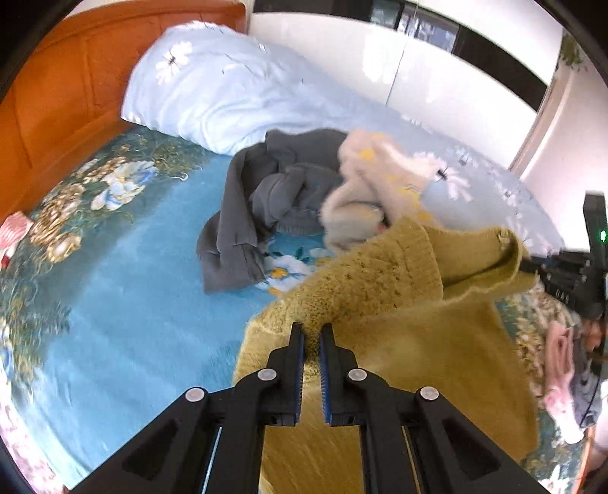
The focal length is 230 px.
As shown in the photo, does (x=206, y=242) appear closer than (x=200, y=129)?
Yes

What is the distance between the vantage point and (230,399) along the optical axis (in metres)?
0.061

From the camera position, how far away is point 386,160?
380mm

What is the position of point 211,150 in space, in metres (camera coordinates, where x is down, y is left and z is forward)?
(-0.293, 0.247, 0.516)

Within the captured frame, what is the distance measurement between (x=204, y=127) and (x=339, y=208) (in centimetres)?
46.2

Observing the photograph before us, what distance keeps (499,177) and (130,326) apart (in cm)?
131.5

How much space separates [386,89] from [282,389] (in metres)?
1.612

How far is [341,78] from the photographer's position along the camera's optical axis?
1125 mm

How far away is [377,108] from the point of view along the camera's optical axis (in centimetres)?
82.5

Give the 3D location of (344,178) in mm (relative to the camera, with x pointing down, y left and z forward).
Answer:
(-123, -53, 317)

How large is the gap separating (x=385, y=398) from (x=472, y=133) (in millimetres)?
1702

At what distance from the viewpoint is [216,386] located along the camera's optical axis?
232mm

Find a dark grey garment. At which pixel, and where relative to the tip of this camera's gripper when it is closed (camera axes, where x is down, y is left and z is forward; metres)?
(262, 205), offset (-0.118, 0.064, 0.193)

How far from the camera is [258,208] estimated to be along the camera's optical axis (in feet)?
1.073

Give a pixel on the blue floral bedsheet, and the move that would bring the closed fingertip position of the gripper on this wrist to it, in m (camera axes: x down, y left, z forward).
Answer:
[144, 304], offset (0.023, 0.233, 0.142)

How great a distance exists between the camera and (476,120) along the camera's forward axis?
0.984 meters

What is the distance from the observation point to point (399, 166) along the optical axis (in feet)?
1.275

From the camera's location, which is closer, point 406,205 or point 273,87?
point 406,205

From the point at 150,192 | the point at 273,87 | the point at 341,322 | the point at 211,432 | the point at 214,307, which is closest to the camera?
the point at 211,432
